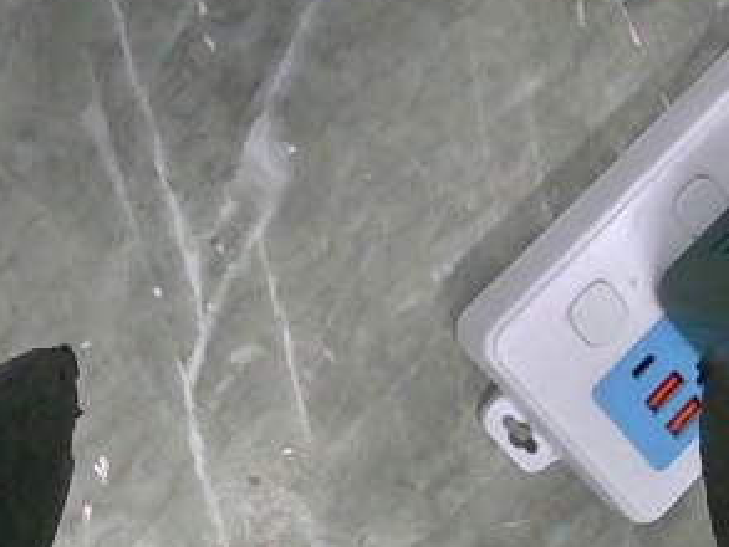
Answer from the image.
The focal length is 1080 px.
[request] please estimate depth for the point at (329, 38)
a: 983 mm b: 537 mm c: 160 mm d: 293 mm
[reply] d
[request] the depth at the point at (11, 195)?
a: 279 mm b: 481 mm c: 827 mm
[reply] a
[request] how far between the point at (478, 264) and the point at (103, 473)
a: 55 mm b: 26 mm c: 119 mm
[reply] c
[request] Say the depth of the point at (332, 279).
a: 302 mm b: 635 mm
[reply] a
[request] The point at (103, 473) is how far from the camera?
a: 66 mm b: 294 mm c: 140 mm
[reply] b
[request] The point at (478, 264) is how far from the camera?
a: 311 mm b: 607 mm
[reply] a
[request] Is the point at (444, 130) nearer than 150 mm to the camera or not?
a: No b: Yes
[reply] a
